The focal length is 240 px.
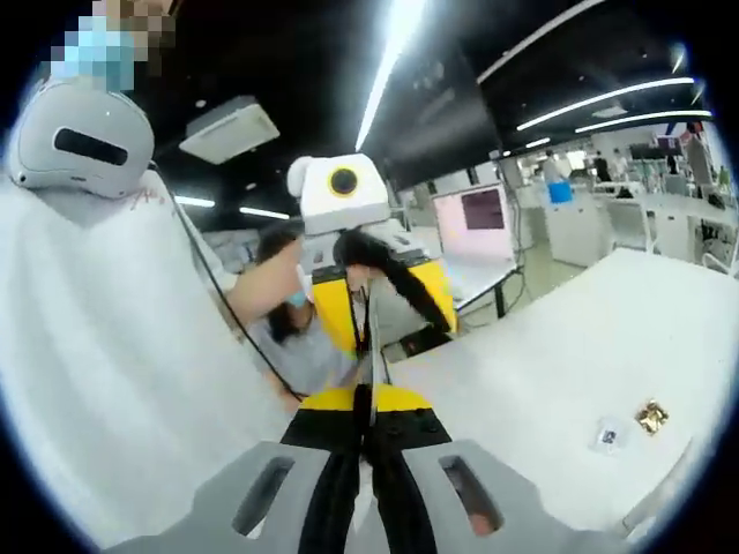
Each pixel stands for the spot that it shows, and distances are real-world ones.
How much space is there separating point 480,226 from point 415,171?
30.4 cm

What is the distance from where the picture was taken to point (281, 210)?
4867 millimetres

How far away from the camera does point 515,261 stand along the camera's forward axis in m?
0.628

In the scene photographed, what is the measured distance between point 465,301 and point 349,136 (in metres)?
3.715

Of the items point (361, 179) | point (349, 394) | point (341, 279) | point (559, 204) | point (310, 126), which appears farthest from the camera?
point (310, 126)

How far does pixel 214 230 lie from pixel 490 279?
5886mm

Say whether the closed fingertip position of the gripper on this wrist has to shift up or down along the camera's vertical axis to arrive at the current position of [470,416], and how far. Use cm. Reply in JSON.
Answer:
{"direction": "down", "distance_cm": 19.7}

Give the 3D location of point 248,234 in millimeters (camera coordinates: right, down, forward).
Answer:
(-2644, -965, 5041)

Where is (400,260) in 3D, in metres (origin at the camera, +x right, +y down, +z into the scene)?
(0.023, -0.012, 0.163)

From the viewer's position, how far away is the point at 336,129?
316.4 cm

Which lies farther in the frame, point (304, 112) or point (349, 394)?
point (304, 112)

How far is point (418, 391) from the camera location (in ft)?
1.582

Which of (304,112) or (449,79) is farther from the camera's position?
(304,112)

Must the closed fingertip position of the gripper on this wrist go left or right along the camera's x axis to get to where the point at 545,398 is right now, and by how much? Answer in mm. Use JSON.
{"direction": "right", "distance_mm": 315}

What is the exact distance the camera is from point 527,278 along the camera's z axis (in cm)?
237.7

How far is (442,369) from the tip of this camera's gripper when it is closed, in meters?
0.461

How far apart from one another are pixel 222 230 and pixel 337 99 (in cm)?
402.9

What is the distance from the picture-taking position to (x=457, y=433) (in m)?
0.337

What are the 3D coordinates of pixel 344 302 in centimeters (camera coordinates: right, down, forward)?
(-1.2, 1.4, 13.7)

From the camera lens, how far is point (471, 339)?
59.9cm

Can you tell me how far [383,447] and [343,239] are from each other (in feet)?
0.548

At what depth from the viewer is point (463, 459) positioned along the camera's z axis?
0.048 meters

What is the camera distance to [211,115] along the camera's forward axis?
171.0cm

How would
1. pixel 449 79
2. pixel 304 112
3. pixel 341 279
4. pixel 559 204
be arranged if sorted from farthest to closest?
pixel 304 112, pixel 559 204, pixel 449 79, pixel 341 279

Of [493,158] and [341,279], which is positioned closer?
[341,279]

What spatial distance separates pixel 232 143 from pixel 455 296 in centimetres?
288.4

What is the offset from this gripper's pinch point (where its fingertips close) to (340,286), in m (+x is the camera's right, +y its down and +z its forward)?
(-0.026, -0.050, 0.016)
